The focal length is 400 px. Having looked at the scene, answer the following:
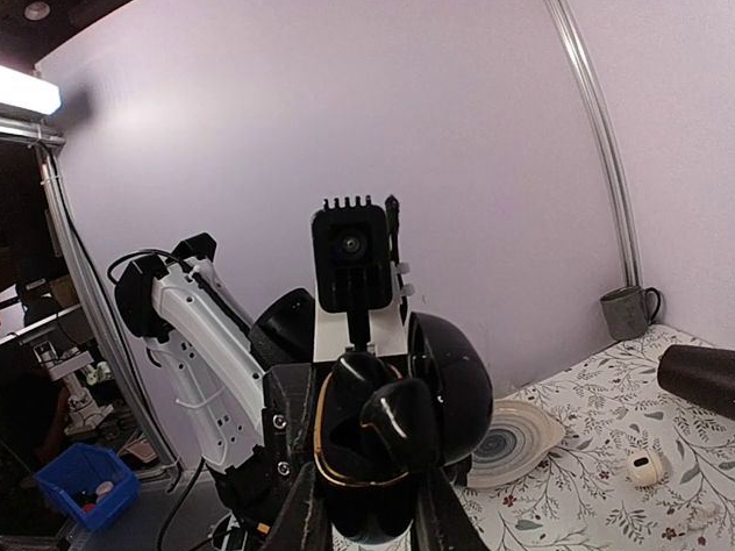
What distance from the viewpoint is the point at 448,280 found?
686 mm

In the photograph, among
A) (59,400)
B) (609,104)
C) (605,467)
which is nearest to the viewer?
(605,467)

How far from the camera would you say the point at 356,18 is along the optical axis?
0.588 metres

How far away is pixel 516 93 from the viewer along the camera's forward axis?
2.078 ft

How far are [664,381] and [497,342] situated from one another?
325 mm

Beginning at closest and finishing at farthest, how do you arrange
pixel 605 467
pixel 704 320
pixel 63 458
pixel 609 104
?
pixel 605 467 → pixel 704 320 → pixel 609 104 → pixel 63 458

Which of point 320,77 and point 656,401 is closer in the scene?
point 656,401

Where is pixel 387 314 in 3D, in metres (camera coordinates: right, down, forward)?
(0.010, 0.019, 0.195)

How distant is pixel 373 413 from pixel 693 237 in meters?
0.705

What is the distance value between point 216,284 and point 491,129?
527 millimetres

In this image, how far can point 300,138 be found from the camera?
62.2 cm

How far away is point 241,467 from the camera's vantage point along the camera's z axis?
438mm

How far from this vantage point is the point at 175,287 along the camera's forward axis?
0.337 m

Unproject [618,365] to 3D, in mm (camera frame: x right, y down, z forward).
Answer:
(445, 160, 596)

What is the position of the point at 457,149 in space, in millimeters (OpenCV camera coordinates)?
(154, -216, 645)

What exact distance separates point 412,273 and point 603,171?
17.23 inches

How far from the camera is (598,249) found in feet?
2.294

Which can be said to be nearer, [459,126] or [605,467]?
[605,467]

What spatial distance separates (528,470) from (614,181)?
21.88 inches

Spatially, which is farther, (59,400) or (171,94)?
(59,400)

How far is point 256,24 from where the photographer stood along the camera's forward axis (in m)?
0.576

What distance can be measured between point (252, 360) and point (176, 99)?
0.521m

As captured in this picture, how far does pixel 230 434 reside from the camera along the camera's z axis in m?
0.437
